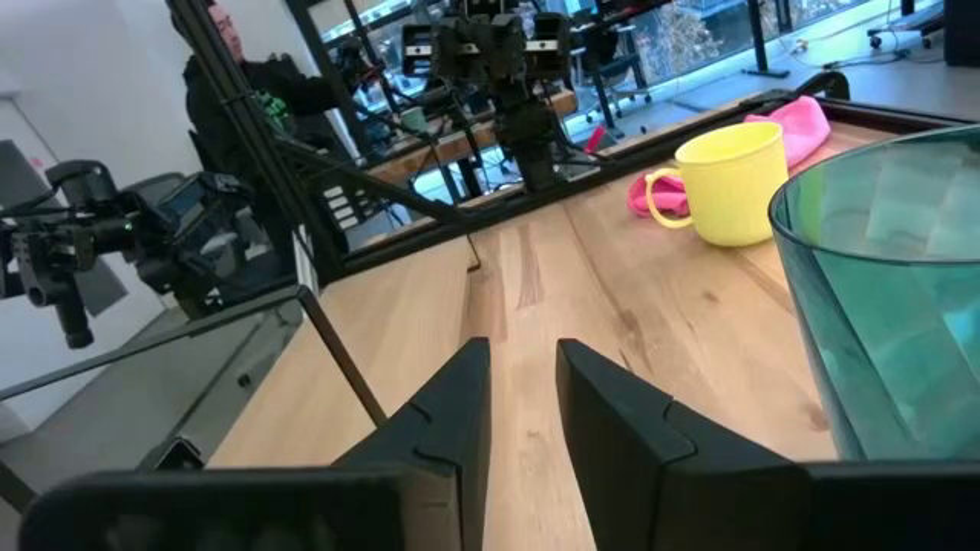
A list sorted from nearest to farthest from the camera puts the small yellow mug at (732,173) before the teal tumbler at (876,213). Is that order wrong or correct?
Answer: wrong
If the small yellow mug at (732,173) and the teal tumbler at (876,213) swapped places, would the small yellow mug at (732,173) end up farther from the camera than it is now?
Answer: no
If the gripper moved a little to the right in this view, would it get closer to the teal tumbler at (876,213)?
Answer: yes
